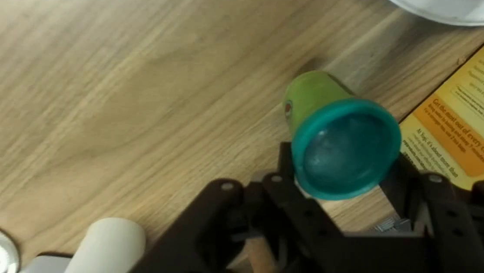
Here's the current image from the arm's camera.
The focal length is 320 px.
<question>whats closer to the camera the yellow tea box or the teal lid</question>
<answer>The teal lid.</answer>
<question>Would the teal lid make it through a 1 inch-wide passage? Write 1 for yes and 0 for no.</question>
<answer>0</answer>
